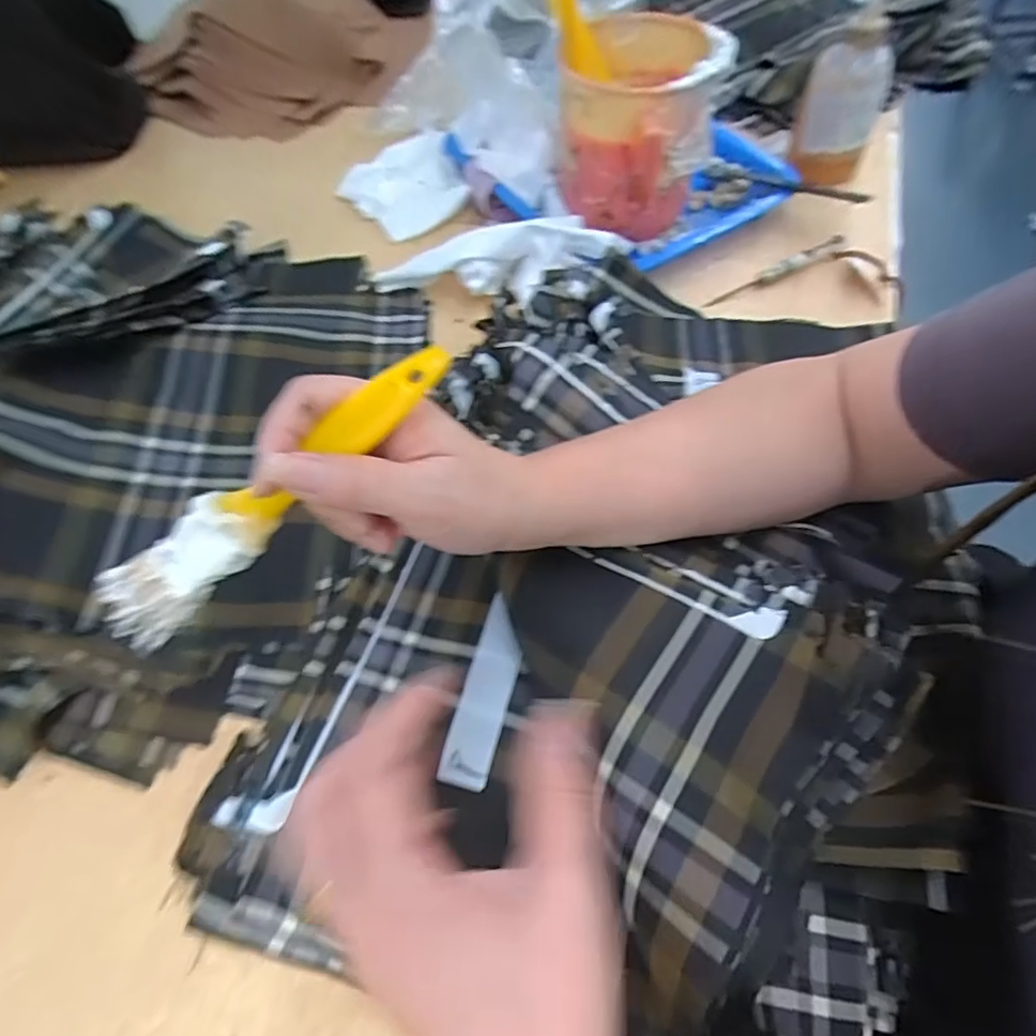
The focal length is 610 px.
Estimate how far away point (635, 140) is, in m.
0.446
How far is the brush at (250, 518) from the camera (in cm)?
23.9
